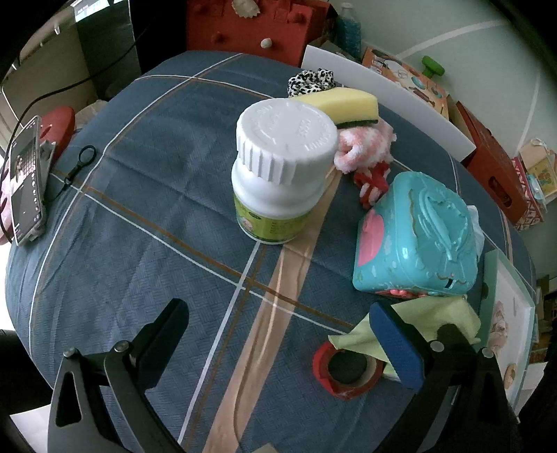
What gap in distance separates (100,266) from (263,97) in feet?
0.868

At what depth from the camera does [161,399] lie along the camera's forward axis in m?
0.114

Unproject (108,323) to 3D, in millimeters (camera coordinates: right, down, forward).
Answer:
(-140, 69, 125)

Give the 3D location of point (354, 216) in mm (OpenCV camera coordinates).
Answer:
(73, -22, 195)

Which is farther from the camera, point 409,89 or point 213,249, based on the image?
point 409,89

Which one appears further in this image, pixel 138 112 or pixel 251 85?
pixel 251 85

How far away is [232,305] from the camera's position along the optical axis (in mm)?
152

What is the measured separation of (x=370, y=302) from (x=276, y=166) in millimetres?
145

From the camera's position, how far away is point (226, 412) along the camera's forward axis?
12.1 cm

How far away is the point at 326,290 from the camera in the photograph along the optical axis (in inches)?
6.57

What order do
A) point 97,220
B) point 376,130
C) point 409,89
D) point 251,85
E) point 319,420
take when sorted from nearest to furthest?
point 319,420, point 97,220, point 376,130, point 251,85, point 409,89

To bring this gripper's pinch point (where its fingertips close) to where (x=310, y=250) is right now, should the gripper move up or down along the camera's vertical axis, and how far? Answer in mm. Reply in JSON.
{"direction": "up", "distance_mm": 26}

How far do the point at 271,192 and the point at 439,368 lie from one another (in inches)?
4.22

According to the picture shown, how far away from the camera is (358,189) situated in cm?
20.4

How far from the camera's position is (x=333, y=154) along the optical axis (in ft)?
0.299

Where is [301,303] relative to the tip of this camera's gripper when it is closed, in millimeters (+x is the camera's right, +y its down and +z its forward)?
(19, 15, 30)

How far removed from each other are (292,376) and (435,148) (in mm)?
405

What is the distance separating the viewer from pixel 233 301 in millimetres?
153

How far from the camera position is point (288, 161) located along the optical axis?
0.084m

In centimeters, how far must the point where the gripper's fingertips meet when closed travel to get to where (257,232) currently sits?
4.7

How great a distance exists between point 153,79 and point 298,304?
37.9 cm

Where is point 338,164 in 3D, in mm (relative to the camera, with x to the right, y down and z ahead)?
(58, -71, 190)

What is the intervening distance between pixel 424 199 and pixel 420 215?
0.014 meters

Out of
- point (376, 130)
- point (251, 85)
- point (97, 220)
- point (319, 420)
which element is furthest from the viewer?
point (251, 85)

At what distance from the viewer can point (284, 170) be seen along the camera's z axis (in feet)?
0.293

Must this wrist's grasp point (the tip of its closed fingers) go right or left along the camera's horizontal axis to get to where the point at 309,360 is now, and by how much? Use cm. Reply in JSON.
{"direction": "right", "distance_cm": 2.5}
